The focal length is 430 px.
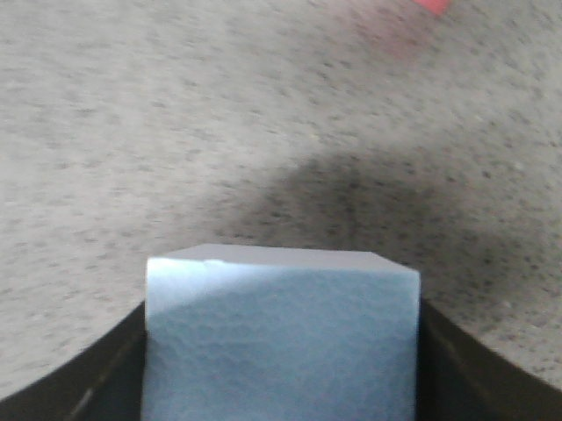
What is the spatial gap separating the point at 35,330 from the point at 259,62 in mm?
153

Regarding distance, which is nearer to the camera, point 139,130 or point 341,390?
point 341,390

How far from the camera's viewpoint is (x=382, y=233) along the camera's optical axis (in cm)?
18.3

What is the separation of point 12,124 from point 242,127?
0.105 m

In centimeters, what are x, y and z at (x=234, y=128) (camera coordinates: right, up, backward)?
(-1.9, 3.2, -19.0)

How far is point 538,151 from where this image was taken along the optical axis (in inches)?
7.08

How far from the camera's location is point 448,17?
18.6 centimetres

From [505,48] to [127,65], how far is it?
0.537ft

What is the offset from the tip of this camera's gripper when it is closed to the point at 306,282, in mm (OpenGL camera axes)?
(3, 14, 24)

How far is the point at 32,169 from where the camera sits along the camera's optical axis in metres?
0.196

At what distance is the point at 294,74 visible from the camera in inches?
7.47

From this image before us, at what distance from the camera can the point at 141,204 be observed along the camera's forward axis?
0.191 metres

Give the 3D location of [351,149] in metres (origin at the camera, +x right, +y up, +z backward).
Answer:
(0.032, 0.022, -0.186)

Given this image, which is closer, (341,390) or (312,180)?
(341,390)

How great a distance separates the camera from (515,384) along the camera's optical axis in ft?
0.227

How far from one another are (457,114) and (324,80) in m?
0.058

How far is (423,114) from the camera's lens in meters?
0.184

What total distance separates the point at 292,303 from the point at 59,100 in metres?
0.161

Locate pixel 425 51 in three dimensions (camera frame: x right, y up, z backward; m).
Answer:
(0.063, 0.064, -0.186)

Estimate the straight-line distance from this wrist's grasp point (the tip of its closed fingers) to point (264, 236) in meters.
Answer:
0.072

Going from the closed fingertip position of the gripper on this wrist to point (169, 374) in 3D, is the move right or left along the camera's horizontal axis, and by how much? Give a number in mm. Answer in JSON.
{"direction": "left", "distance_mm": 26}

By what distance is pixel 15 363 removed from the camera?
191 millimetres

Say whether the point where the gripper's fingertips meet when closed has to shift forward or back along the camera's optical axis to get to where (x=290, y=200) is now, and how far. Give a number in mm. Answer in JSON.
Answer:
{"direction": "forward", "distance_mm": 70}

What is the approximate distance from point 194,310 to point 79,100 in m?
0.143

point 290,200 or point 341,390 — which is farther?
point 290,200
